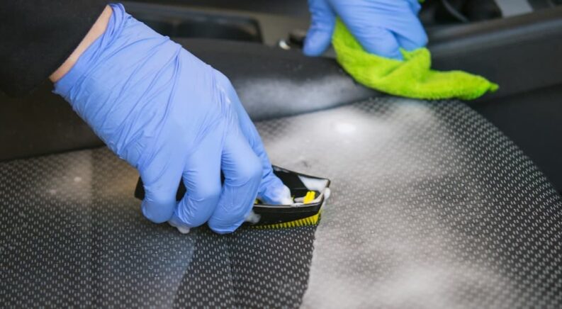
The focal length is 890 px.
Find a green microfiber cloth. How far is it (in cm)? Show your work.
Location: (405, 72)
Opposite edges: (336, 52), (495, 91)
Apparent span = sqrt((495 - 336)^2 + (91 - 52)^2) = 164 px
Real span ≈ 13.6 cm
Depth = focal length * real span / apparent span = 890 * 13.6 / 164 = 73.8 cm
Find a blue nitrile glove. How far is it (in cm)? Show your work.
Location: (171, 125)
Opposite edges: (95, 42), (250, 208)
Apparent span = sqrt((250 - 95)^2 + (208 - 42)^2) = 227 px
Real span ≈ 16.0 cm
Depth = focal length * real span / apparent span = 890 * 16.0 / 227 = 62.7 cm
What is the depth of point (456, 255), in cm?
62.2
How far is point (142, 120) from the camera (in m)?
0.621
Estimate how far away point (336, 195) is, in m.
0.673
